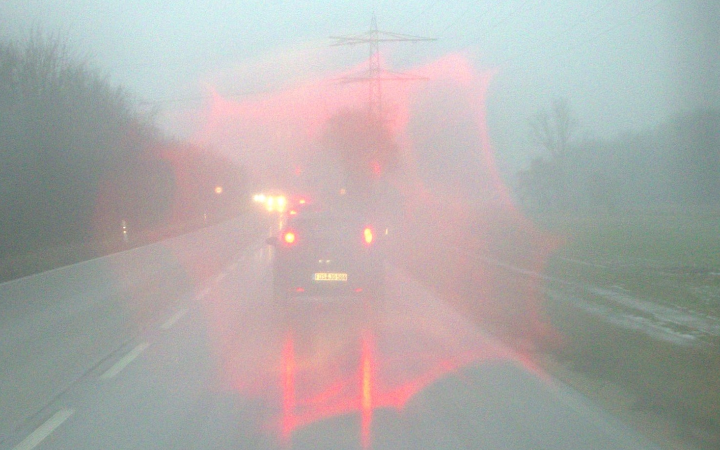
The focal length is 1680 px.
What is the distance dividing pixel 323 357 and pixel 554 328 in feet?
13.3

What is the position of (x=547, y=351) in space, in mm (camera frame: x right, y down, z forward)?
(2044, 1368, 18391)

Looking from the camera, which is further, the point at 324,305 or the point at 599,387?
the point at 324,305

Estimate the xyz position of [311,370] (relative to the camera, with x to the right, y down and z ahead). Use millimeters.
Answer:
(-678, 2035, 23664)

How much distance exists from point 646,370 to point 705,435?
3481 millimetres

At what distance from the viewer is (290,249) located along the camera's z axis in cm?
2382

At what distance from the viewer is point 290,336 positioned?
23508 mm

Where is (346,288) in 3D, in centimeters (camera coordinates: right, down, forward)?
(-20, 89, 2367)

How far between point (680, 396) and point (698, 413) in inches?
27.8

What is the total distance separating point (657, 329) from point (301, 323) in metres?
5.16

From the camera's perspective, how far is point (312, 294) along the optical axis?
77.8 feet

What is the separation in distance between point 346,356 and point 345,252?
145cm

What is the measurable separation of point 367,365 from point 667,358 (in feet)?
23.7

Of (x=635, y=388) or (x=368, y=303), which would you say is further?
(x=368, y=303)

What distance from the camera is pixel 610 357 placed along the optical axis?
16511mm

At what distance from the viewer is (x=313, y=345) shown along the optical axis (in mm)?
23689

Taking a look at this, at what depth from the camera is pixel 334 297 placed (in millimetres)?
23662

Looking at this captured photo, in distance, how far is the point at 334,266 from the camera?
2369 centimetres

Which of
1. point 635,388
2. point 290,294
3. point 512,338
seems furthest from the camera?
point 290,294

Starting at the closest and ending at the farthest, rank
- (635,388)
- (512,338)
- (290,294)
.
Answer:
(635,388) < (512,338) < (290,294)

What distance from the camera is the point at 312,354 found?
23722 millimetres

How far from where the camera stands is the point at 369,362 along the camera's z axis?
23658 millimetres

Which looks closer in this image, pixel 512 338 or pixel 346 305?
pixel 512 338
